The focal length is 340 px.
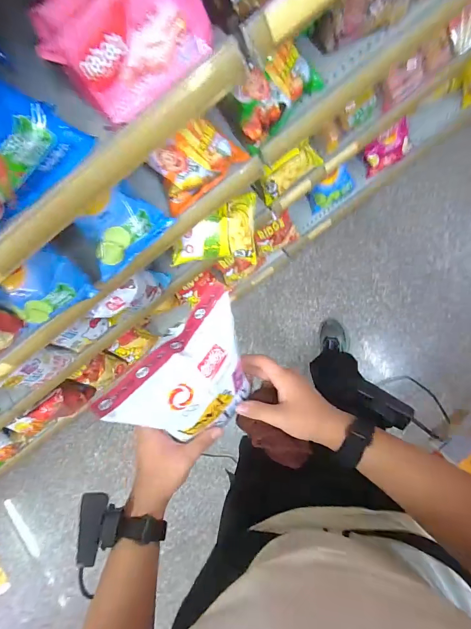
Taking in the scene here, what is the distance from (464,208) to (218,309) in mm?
1240

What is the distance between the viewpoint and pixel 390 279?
4.118 feet

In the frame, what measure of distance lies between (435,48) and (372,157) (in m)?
0.323

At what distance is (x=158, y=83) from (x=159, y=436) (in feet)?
1.249

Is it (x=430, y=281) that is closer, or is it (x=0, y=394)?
(x=0, y=394)

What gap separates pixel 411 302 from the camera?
1.249m

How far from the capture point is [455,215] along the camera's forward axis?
1198mm

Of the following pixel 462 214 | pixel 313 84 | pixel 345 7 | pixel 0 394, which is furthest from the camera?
pixel 462 214

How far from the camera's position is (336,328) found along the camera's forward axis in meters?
1.280

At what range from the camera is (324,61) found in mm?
562

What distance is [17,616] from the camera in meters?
1.502

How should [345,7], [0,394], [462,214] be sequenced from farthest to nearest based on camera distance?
[462,214] → [0,394] → [345,7]

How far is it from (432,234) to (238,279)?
28.62 inches

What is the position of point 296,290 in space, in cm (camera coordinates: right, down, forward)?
(23.8, -9.5, 131.2)

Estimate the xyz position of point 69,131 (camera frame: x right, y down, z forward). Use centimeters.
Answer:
(-17.4, -19.2, 35.3)

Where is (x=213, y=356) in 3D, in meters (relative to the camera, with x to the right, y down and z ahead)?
(-0.023, 0.044, 0.347)

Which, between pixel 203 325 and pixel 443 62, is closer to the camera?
pixel 203 325

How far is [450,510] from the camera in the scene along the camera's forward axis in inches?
13.23

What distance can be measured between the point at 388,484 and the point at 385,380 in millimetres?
967

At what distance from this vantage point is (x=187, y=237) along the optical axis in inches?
29.57

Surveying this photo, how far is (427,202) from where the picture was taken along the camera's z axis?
3.974 feet

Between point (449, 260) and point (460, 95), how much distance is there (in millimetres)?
517

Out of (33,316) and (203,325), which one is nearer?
(203,325)
